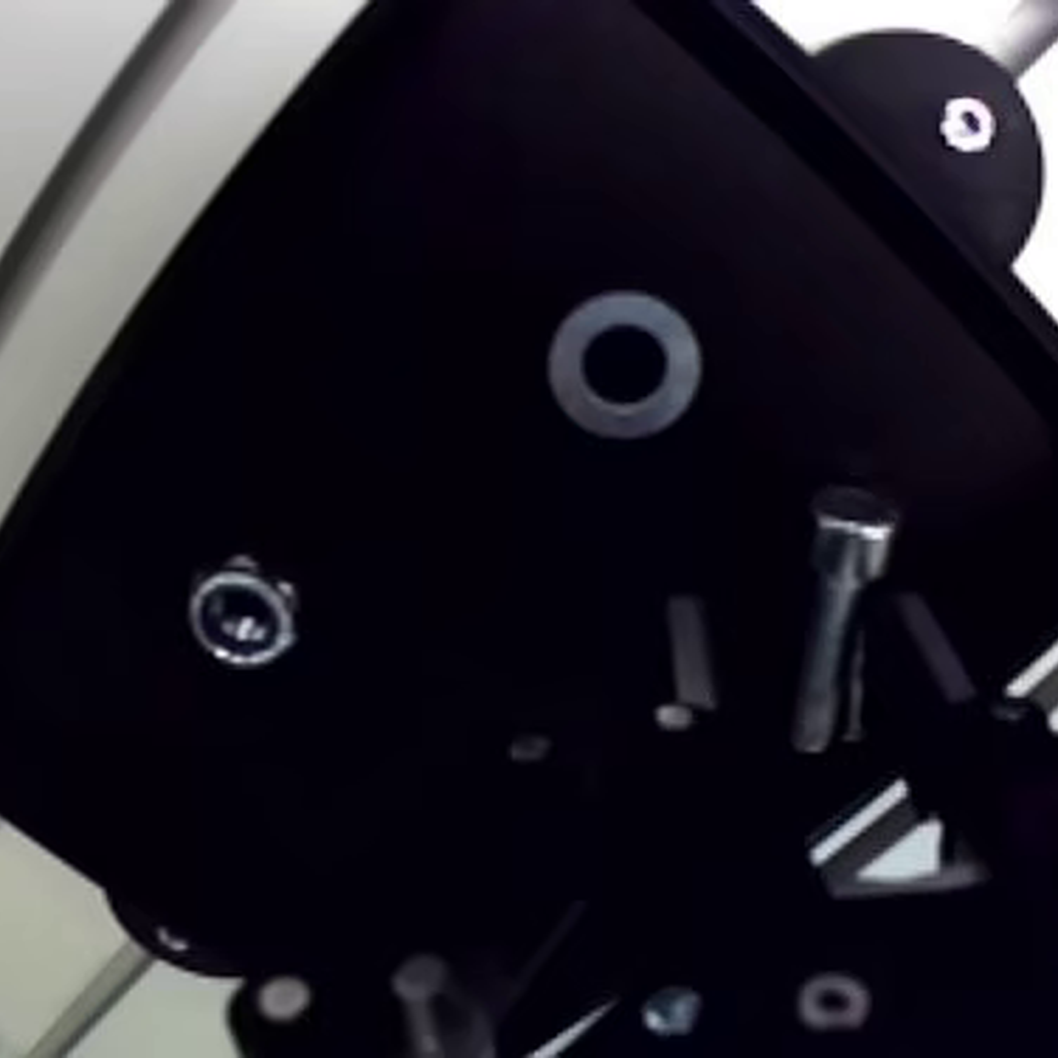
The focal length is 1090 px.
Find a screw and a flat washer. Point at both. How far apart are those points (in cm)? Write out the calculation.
Screw: pixel (958, 130), depth ≈ 14.7 cm
Flat washer: pixel (572, 367), depth ≈ 16.5 cm
Offset across the image ≈ 6.7 cm
Depth offset = 16.5 - 14.7 = 1.8 cm
Distance = √(offset across the image² + depth offset²) = √(6.7² + 1.8²) = 6.9 cm
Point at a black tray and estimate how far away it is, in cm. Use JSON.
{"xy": [353, 367], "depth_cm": 16.4}
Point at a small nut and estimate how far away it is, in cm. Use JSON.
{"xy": [237, 612], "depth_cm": 17.7}
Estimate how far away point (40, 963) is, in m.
0.234
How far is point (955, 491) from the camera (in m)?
0.175
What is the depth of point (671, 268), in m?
0.160
